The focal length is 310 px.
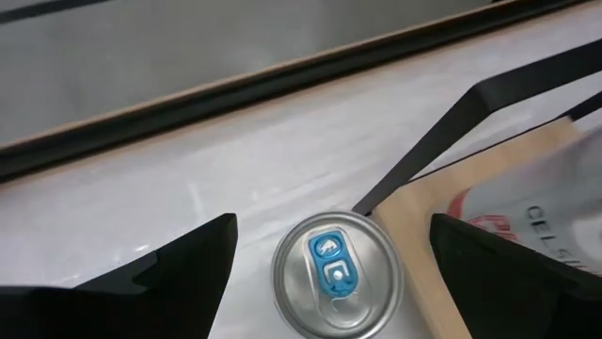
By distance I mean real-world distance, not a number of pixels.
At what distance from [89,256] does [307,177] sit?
185 millimetres

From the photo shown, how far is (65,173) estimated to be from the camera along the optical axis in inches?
10.01

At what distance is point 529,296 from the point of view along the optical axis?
0.065m

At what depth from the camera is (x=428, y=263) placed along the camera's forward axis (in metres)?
0.209

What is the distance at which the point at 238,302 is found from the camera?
0.766 feet

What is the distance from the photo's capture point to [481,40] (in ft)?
1.130

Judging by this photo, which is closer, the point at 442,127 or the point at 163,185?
the point at 442,127

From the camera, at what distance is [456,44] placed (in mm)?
338

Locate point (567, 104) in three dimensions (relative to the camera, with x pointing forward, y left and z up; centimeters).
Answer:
(32.5, -28.5, 7.4)

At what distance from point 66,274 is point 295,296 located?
0.214 metres

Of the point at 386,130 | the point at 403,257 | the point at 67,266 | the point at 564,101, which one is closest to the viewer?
the point at 403,257

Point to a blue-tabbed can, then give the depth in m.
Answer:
(338,274), 0.119 m

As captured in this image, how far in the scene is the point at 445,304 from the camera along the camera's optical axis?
0.202m

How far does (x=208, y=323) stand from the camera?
8.4cm

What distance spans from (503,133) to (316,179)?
0.200 meters

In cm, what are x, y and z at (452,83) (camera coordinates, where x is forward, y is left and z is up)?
(32.0, -15.8, 9.4)

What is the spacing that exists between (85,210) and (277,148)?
0.167 meters

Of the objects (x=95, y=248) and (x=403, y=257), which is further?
(x=95, y=248)
